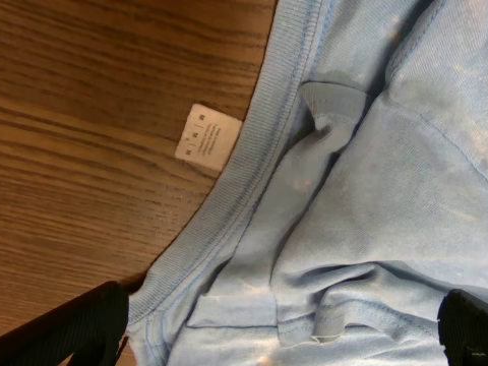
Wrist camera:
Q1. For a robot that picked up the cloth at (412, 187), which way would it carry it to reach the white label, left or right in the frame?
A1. left

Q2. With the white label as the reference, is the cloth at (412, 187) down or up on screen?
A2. down

